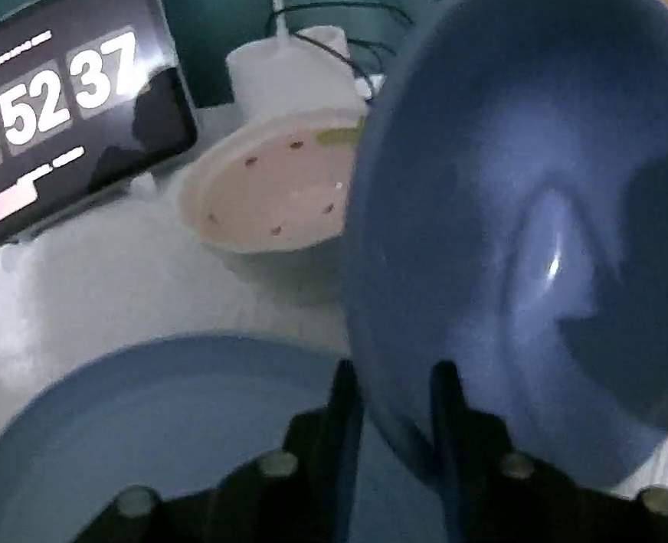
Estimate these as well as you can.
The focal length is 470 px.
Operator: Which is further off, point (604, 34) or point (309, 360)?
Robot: Point (309, 360) is the farther one.
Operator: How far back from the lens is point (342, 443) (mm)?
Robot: Maybe 87 mm.
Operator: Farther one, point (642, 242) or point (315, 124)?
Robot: Point (315, 124) is further away.
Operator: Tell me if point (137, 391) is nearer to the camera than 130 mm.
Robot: no
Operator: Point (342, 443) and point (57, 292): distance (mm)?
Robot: Around 265 mm.
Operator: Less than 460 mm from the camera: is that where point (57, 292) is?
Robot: yes
